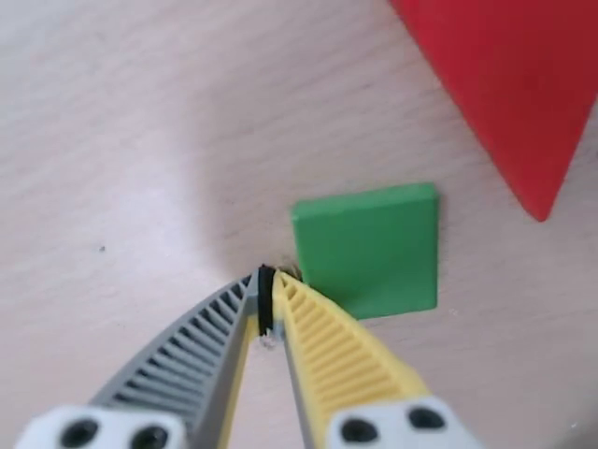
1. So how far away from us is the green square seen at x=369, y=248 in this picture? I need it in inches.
4.6 inches
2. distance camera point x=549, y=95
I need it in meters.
0.100 meters
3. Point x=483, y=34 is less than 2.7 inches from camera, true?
nope
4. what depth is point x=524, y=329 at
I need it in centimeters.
13.6 centimeters
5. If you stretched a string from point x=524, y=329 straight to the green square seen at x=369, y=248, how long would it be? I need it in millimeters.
62 millimeters
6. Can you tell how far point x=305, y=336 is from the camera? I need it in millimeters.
99 millimeters
